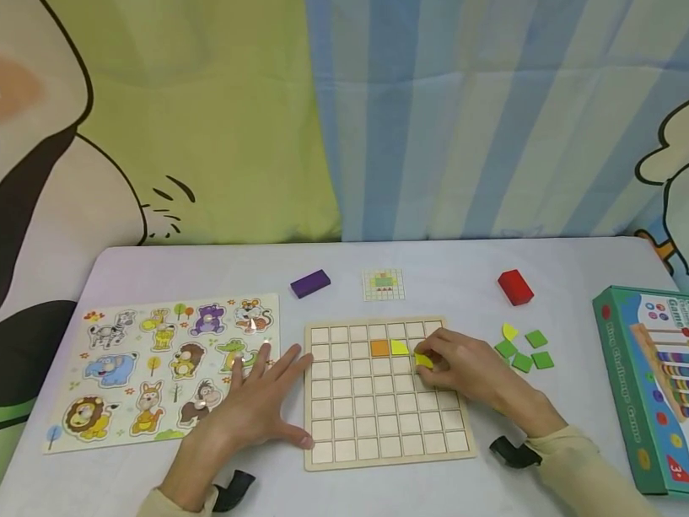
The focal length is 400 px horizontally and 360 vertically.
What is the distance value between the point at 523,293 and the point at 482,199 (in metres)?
0.185

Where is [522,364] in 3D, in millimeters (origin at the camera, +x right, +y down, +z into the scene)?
(267, 176, 570)

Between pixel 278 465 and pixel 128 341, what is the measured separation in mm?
301

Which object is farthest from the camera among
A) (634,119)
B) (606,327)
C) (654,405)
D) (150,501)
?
(606,327)

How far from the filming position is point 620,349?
21.36 inches

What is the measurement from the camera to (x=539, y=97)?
51.2 cm

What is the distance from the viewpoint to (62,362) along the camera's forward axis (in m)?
0.586

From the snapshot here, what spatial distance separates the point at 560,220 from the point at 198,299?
25.32 inches

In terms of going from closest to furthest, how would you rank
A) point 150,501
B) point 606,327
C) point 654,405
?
1. point 150,501
2. point 654,405
3. point 606,327

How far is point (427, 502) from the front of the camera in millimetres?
471

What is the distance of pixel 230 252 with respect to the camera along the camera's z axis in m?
0.728

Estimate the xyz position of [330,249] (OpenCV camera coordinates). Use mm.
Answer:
(-25, -18, 724)

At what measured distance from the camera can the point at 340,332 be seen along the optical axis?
60.6cm

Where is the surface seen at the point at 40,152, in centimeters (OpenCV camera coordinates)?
(-39.0, -15.1, 53.9)

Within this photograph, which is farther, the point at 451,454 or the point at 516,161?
the point at 516,161

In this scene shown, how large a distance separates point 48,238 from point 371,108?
0.497 meters

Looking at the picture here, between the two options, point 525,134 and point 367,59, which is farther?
point 525,134

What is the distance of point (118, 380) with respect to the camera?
1.855ft

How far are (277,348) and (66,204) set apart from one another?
0.376m

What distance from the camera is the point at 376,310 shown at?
631mm

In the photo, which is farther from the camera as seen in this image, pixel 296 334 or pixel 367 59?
pixel 296 334

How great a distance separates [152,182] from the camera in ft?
1.963

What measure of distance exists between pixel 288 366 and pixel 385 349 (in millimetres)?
145
